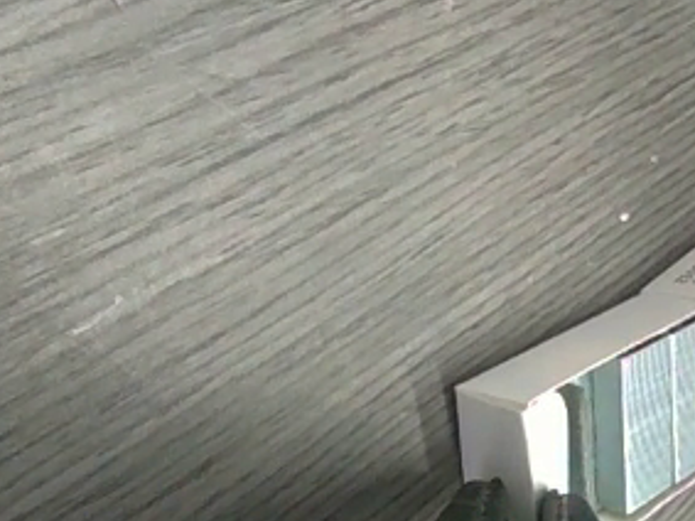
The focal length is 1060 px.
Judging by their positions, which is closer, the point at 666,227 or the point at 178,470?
the point at 178,470

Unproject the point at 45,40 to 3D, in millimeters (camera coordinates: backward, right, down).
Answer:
(-106, -27, -20)

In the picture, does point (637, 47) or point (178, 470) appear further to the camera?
point (637, 47)

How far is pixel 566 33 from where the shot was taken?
0.503ft

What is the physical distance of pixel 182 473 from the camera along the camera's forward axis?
0.120 meters

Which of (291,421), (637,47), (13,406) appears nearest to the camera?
(13,406)

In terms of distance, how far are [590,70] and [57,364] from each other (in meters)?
0.090

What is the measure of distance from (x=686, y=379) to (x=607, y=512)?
2.4cm

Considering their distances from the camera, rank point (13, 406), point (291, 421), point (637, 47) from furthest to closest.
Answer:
point (637, 47)
point (291, 421)
point (13, 406)

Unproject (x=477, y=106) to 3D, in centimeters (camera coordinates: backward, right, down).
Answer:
(-14.4, 1.8, -2.0)

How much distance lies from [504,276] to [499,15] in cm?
3.5

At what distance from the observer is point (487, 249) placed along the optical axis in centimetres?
14.8

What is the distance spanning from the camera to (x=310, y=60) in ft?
0.410

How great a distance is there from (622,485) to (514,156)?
5.1 centimetres

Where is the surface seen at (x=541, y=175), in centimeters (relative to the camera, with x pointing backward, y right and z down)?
(-15.3, 2.8, -1.2)

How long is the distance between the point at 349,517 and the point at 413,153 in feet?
0.156

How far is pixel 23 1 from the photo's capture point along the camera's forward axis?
0.341 feet

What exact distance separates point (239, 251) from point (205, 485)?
0.087 ft

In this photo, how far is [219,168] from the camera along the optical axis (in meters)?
0.119

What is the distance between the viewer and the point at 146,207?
0.114m

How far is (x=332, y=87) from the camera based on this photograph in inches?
5.02

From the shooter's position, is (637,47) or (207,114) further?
(637,47)

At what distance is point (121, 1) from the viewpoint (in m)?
0.110
